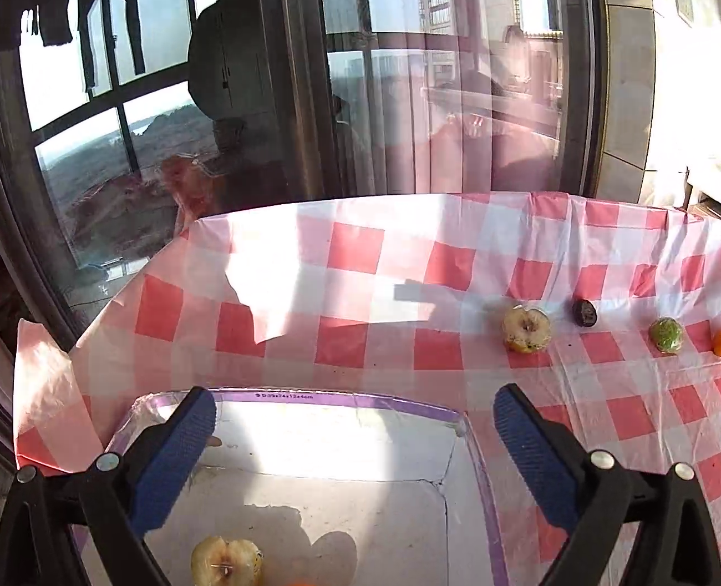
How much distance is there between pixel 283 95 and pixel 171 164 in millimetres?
454

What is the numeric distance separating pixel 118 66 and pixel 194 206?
1595 millimetres

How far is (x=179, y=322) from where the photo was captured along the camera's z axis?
311 millimetres

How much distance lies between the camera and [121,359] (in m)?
0.226

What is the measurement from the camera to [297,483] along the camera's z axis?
271 mm

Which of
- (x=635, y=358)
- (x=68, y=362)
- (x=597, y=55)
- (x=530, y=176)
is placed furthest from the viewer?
(x=530, y=176)

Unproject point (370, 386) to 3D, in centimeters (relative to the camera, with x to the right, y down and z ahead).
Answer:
(1.1, 10.1, 36.2)

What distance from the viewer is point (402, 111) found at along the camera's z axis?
54.8cm

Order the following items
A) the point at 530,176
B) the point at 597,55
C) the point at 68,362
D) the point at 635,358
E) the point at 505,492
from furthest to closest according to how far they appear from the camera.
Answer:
1. the point at 530,176
2. the point at 597,55
3. the point at 635,358
4. the point at 505,492
5. the point at 68,362

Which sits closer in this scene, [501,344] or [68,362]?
[68,362]

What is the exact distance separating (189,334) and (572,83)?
0.748 meters

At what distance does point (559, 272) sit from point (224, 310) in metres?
0.413

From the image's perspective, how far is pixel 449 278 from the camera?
0.396m

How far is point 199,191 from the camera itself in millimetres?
681

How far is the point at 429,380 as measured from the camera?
14.21 inches

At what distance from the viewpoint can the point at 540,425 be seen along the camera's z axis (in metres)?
0.080

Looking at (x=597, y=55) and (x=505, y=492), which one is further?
(x=597, y=55)

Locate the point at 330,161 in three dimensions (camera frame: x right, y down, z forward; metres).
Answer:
(-0.035, -0.159, 0.391)

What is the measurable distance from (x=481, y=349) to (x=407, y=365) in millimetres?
94

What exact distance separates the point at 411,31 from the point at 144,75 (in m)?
1.730

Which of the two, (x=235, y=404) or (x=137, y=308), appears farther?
(x=137, y=308)

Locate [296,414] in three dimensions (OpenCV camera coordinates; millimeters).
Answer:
(-45, 86, 229)

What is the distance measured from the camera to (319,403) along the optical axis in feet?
0.724
